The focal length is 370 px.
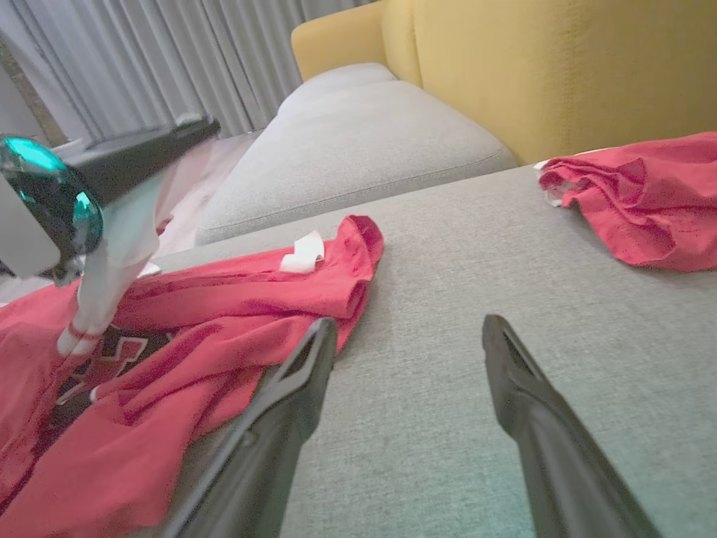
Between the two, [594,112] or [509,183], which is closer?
[509,183]

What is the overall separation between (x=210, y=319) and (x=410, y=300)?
0.121m

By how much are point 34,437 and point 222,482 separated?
190 mm

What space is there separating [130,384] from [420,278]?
0.566 ft

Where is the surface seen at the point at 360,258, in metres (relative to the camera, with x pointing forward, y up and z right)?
(0.244, 0.006, 0.002)

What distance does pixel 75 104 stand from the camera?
340.8 centimetres

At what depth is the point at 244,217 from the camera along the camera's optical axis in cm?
59.7

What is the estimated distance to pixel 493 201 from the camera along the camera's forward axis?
323 mm

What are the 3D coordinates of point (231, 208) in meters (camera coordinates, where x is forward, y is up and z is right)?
(0.619, 0.094, -0.199)

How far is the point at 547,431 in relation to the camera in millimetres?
64

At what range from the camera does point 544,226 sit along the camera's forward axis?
10.31 inches

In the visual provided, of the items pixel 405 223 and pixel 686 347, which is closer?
pixel 686 347

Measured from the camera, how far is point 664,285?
7.21 inches

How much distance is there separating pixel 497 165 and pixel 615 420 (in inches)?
19.76

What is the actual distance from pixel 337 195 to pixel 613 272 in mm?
433

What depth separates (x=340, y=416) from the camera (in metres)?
0.172

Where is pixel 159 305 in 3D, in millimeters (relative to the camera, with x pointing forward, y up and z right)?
(242, -24, -123)

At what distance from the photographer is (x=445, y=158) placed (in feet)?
1.883

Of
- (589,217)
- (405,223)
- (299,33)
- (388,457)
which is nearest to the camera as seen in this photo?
(388,457)

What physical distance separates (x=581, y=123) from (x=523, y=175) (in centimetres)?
21.5

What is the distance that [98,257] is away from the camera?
8.11 inches

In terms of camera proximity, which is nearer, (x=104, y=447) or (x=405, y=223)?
(x=104, y=447)

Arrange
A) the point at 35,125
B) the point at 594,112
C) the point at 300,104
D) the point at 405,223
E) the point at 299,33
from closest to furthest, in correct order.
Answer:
the point at 405,223, the point at 594,112, the point at 300,104, the point at 299,33, the point at 35,125
